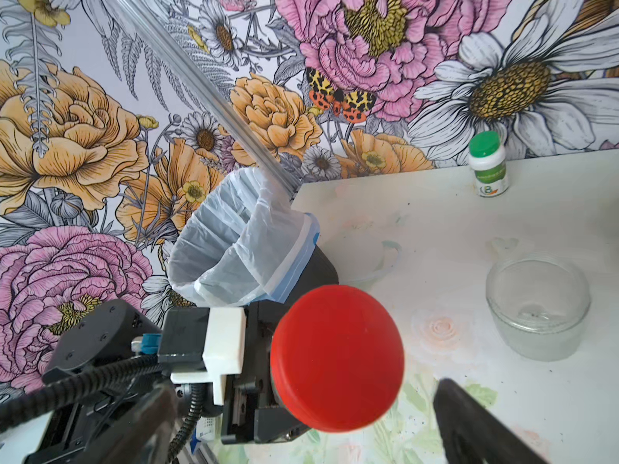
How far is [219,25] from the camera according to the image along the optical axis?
0.556 metres

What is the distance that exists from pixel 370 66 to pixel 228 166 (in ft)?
1.532

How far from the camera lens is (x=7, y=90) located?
1.563 ft

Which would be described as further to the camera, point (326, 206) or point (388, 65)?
point (326, 206)

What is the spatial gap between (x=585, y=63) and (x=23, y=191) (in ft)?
3.045

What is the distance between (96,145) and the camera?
565 millimetres

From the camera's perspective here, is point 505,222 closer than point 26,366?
Yes

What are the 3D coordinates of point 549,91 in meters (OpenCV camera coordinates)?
(0.347, -0.190, 0.391)

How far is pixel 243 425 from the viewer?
191mm

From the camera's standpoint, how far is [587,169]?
407mm

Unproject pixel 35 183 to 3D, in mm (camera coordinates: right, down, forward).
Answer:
(-538, -89, 504)

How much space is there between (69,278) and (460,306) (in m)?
0.764

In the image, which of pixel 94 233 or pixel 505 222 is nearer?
pixel 505 222

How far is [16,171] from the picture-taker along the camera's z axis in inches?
19.21

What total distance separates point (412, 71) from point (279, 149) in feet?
1.447

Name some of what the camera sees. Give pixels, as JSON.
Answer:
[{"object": "empty lidless jar", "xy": [537, 309]}]

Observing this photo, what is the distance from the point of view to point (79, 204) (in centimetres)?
55.0

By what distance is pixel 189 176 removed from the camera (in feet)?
2.296
